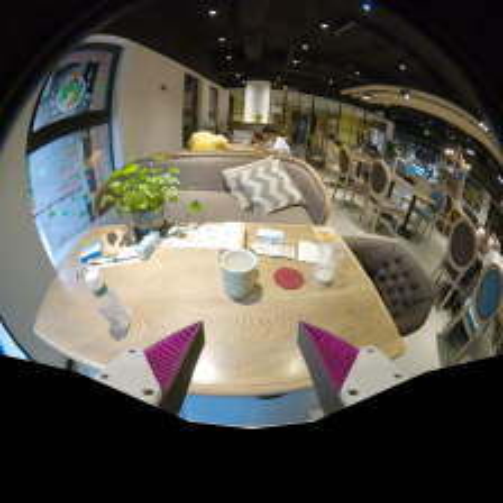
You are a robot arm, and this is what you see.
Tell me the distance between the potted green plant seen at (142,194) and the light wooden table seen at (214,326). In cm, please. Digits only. 47.6
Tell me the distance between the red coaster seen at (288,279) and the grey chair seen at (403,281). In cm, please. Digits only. 65.6
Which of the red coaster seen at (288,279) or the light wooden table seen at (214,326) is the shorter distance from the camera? light wooden table
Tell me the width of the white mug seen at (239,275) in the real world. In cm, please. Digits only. 7.8
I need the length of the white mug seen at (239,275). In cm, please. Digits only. 12.4
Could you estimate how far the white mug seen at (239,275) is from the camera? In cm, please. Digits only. 43.5
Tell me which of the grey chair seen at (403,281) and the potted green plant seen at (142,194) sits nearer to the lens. potted green plant
